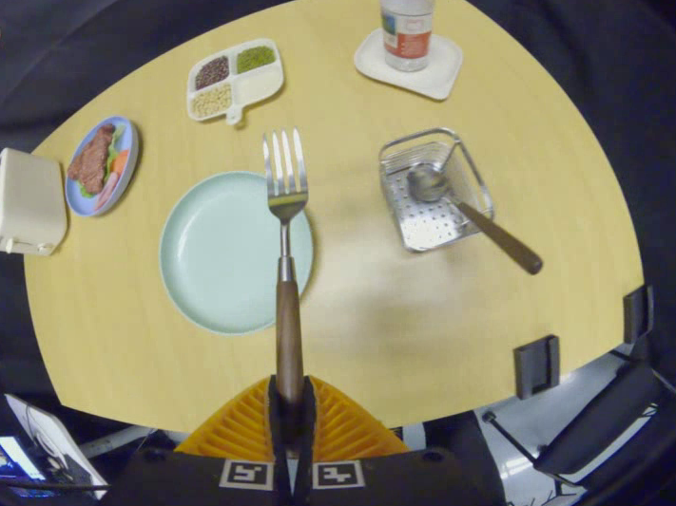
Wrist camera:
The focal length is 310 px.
Calculate the distance from the food plate at (102, 165) to the fork at (286, 211).
Answer:
Roughly 46.5 centimeters
What distance separates the food plate at (102, 165) from the camera?
Answer:
Roughly 38.9 centimeters
Estimate how far from the lens the point at (146, 328) is.
Answer:
Roughly 37.2 centimeters
what depth is the fork at (286, 211) at
Answer:
Roughly 15.6 centimeters
